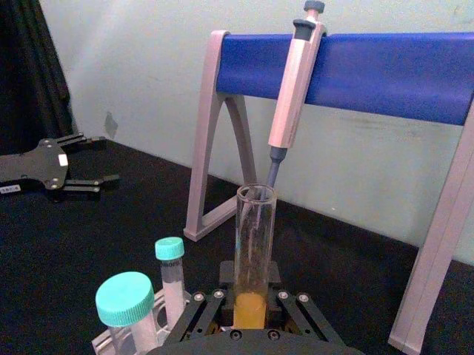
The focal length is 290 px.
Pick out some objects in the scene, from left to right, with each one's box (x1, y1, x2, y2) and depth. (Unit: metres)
black curtain: [0, 0, 72, 155], 0.840 m
pipette: [267, 1, 326, 187], 0.258 m

